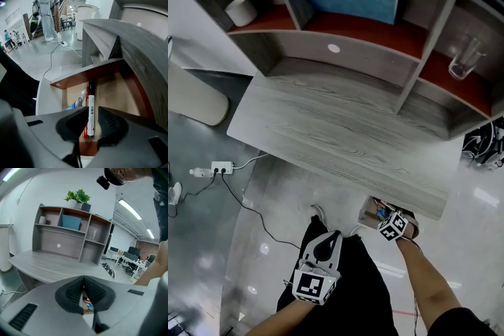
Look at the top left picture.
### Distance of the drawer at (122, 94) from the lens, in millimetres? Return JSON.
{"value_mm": 116}

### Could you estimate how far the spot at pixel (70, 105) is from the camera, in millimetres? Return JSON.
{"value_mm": 168}

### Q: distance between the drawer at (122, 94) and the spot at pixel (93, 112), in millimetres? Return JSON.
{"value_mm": 92}

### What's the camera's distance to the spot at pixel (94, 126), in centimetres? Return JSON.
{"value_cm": 11.7}

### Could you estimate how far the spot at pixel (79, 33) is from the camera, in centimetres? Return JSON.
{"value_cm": 89.3}

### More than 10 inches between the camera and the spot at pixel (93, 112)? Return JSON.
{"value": false}

